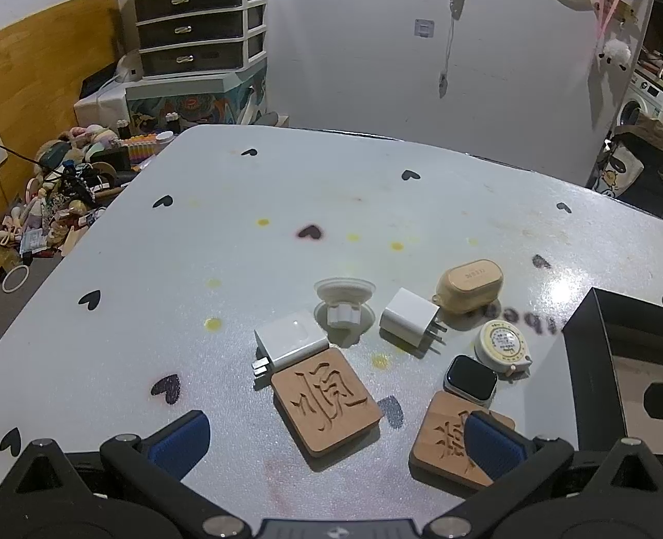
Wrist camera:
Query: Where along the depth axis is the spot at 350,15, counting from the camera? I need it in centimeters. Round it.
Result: 97 centimeters
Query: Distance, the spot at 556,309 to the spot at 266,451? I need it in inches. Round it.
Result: 13 inches
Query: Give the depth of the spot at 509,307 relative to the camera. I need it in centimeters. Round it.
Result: 38 centimeters
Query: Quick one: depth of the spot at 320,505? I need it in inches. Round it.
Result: 10 inches
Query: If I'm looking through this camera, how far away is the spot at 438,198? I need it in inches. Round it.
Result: 20 inches
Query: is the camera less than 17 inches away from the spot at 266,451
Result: yes
